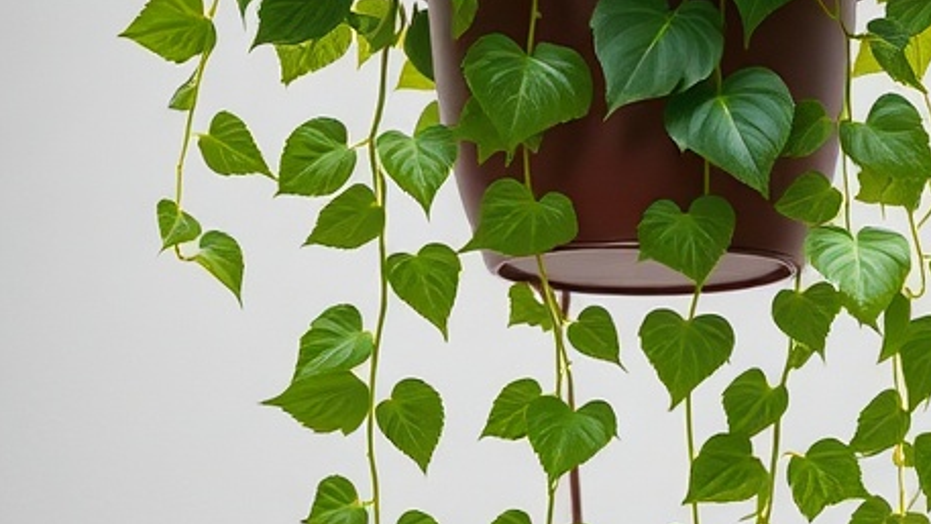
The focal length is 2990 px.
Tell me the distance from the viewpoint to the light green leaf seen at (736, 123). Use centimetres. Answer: 154.7
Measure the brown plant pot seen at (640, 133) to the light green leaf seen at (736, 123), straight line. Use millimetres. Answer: 87
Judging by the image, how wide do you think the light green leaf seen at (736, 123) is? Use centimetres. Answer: 6.6
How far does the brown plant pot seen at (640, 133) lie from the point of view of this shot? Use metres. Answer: 1.619
